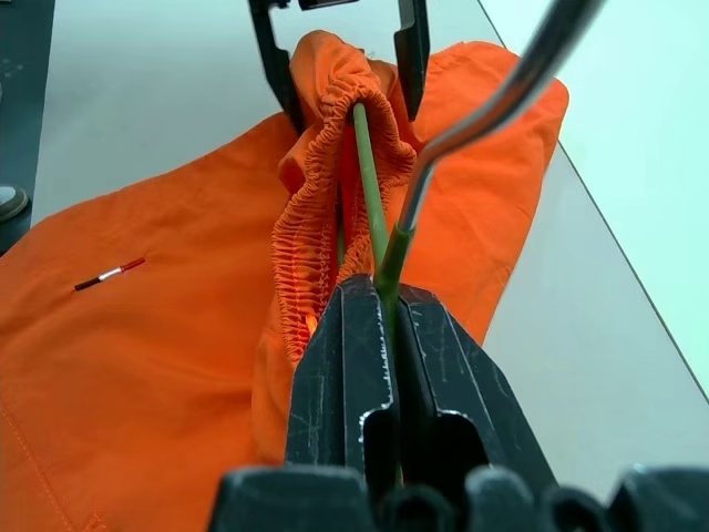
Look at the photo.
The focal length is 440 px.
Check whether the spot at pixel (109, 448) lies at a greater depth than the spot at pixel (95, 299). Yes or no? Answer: no
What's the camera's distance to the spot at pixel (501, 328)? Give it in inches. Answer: around 8.3 in
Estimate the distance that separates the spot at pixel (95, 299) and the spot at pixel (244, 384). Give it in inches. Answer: around 3.2 in
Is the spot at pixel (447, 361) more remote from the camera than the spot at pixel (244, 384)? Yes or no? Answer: no
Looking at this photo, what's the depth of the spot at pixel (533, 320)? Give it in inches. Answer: around 8.5 in
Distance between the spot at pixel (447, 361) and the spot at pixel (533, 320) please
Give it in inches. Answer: around 6.7 in
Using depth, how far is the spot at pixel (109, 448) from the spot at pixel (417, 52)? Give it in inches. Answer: around 8.5 in
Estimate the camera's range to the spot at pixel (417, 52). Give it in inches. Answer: around 8.0 in
